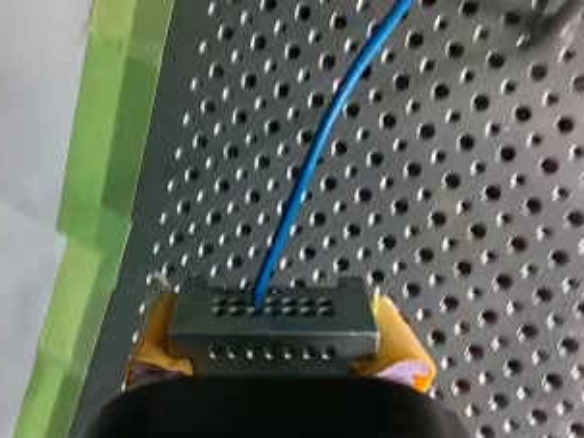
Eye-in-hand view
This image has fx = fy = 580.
The table at pixel (548, 236) and the connector at pixel (274, 323) differ in depth, and the closer of them is the connector.
The camera is separated from the green tape at pixel (112, 178) by thirty-six centimetres.
Relative to the camera, the surface at (295, 361) sits at a depth of eleven centimetres.
The surface at (180, 222) appears at a camera distance of thirty-five centimetres.
From the look of it, the surface at (517, 336) is thirty-one centimetres from the camera.
The camera sees the surface at (301, 230) at a depth of thirty-three centimetres.
Measured in 3D, the distance from the connector at pixel (274, 323) to the green tape at pixel (112, 178) is twenty-seven centimetres.
The real-world distance between the surface at (546, 201) and the table at pixel (548, 236) is approximately two centimetres.
